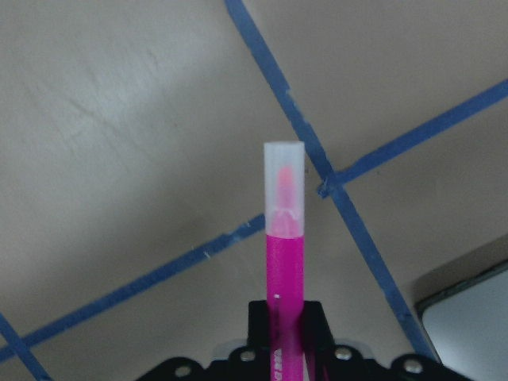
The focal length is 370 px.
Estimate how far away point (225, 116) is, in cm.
22.6
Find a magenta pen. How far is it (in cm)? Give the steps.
Position in the image: (284, 156)
Edge pixels: (267, 261), (303, 261)
Size in pixels = 303 − 267 = 36 px
Real size ≈ 1.4 cm
Distance = focal length × real size / size in pixels = 370 × 1.4 / 36 = 14.4 cm
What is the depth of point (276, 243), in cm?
14.5
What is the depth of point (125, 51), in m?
0.216
